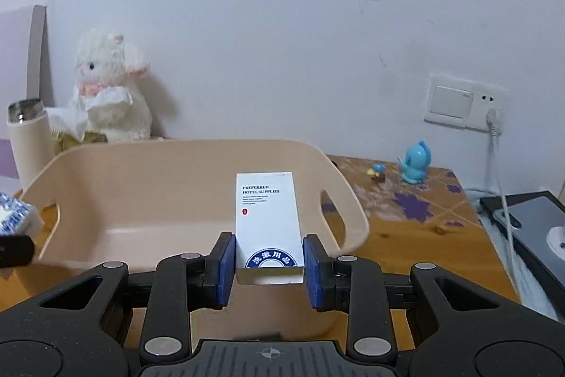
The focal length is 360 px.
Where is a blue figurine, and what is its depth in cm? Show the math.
Position in the image: (416, 162)
Opposite edges: (407, 182), (422, 140)
Span in pixels = √((422 - 407)² + (182 - 140)²) = 45 px
True span ≈ 7.4 cm
Depth = focal length × true span / span in pixels = 360 × 7.4 / 45 = 59.2 cm
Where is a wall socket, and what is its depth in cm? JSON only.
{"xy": [458, 102], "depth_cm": 58.0}
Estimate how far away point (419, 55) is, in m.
0.561
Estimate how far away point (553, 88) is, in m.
0.529
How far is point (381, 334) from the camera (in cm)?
6.1
